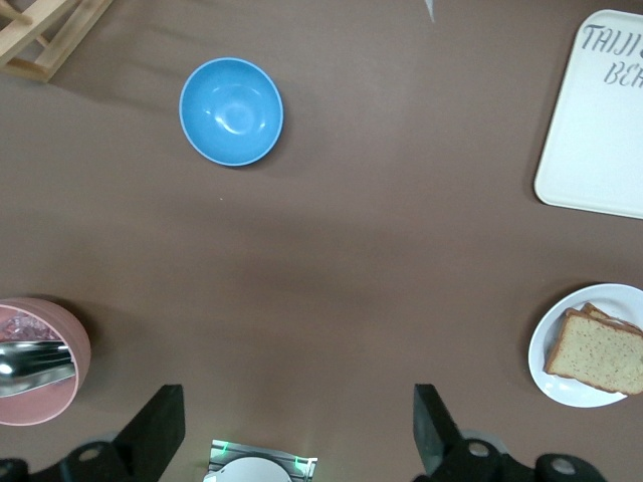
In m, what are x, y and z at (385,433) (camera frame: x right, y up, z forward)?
(0.110, -0.340, 0.700)

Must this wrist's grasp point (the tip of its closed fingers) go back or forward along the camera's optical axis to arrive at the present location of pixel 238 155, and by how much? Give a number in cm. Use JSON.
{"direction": "forward", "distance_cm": 37.9}

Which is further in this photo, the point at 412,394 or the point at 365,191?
the point at 412,394

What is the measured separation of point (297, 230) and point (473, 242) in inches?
10.80

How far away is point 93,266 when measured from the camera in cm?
61.2

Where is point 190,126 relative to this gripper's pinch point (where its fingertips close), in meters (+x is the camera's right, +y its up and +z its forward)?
(-0.169, 0.222, 0.353)

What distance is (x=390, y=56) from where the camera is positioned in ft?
1.752

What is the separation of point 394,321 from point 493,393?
0.230m

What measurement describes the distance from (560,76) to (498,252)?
10.39 inches

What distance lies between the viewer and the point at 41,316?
549mm

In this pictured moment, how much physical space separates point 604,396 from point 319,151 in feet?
2.069

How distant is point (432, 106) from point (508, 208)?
19.4cm

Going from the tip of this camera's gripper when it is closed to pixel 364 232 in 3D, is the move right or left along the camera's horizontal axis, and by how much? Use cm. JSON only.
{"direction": "right", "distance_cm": 7.1}

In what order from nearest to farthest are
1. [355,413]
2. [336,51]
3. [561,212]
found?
[336,51]
[561,212]
[355,413]

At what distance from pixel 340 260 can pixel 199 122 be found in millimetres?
286

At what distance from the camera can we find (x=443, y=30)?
52.5 centimetres

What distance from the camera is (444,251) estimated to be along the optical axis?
61.0 cm

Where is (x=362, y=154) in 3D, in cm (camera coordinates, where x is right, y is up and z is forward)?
(5.5, 13.4, 56.9)

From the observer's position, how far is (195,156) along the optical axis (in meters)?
0.568

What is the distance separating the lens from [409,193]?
58.5 cm

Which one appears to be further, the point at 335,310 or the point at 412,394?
the point at 412,394

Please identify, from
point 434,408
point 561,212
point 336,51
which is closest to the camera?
point 434,408

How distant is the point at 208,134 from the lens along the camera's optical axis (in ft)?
1.759

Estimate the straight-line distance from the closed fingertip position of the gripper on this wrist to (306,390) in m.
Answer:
0.545

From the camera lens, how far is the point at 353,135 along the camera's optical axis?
56.2cm

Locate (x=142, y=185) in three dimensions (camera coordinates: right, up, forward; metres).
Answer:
(-0.273, 0.090, 0.579)
